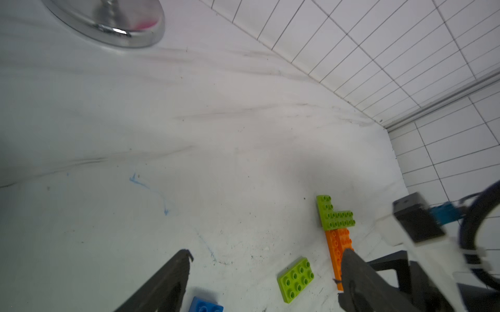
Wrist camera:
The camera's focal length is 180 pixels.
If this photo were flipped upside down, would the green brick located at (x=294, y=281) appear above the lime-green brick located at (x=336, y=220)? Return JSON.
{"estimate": "yes"}
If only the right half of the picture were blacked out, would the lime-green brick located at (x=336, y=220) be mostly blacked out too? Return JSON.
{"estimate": "yes"}
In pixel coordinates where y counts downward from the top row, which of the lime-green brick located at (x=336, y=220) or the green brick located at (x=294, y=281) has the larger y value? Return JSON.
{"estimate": "the green brick"}
